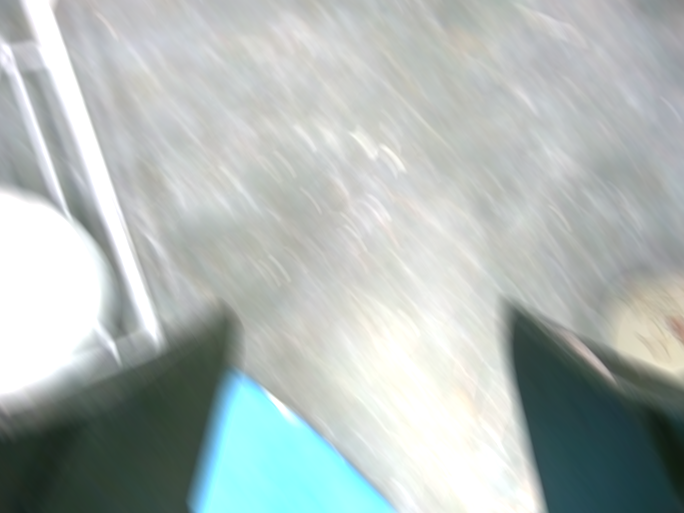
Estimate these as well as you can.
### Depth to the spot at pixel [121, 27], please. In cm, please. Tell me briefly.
The depth of the spot at pixel [121, 27] is 33.4 cm.

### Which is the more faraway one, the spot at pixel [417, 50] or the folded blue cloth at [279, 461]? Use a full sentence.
For the spot at pixel [417, 50] versus the folded blue cloth at [279, 461], the deeper object is the spot at pixel [417, 50].

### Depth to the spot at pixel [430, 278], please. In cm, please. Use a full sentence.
From where the picture was taken, the spot at pixel [430, 278] is about 35.4 cm away.

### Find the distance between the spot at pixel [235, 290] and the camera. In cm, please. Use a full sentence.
From the look of it, the spot at pixel [235, 290] is 32.2 cm from the camera.

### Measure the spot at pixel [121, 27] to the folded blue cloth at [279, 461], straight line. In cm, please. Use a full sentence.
As the crow flies, the spot at pixel [121, 27] to the folded blue cloth at [279, 461] is 31.5 cm.

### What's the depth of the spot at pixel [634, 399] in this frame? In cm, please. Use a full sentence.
Relative to the camera, the spot at pixel [634, 399] sits at a depth of 7.3 cm.

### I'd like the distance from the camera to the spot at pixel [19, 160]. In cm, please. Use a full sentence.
Relative to the camera, the spot at pixel [19, 160] sits at a depth of 30.6 cm.

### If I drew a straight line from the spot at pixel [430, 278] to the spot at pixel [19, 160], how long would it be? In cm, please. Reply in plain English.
Straight-line distance, the spot at pixel [430, 278] to the spot at pixel [19, 160]: 28.7 cm.

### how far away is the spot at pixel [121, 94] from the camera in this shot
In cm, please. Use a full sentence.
The spot at pixel [121, 94] is at a depth of 32.6 cm.

